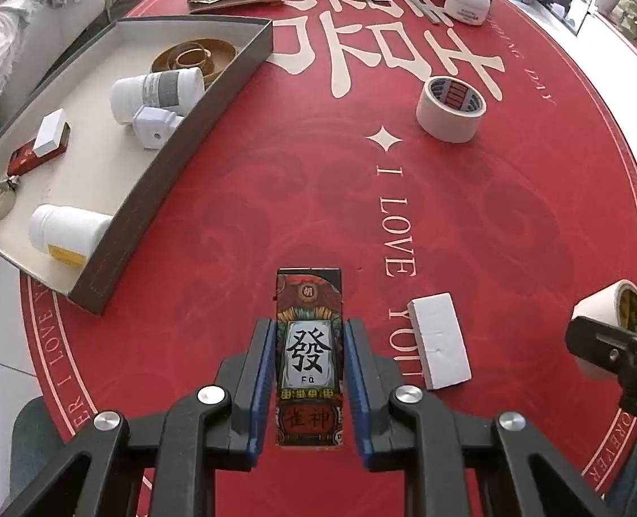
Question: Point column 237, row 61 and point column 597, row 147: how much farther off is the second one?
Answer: 3.6 cm

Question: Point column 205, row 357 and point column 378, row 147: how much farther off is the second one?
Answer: 7.0 cm

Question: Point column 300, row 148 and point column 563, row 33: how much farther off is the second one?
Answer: 114.8 cm

